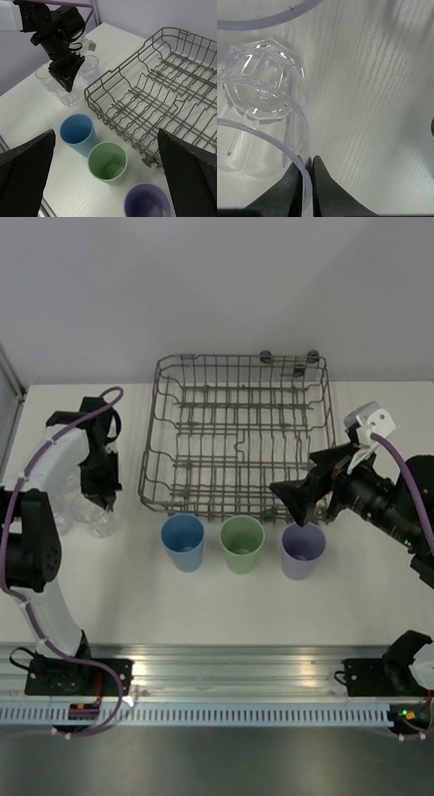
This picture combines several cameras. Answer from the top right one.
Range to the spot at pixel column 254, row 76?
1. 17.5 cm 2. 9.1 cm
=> 1.
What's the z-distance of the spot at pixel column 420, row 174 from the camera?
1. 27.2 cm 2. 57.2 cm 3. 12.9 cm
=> 1.
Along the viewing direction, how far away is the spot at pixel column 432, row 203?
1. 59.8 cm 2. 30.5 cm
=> 2.
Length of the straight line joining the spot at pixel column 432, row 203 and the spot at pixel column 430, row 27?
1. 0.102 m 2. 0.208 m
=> 2.
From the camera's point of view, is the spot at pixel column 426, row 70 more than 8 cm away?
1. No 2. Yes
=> 2.
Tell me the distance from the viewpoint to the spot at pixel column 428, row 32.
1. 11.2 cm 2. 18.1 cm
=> 2.
